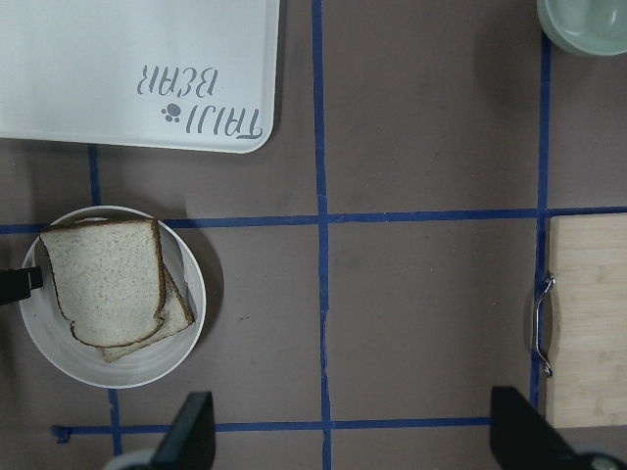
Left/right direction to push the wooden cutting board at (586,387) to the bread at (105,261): left.
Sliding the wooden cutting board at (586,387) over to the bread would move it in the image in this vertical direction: up.
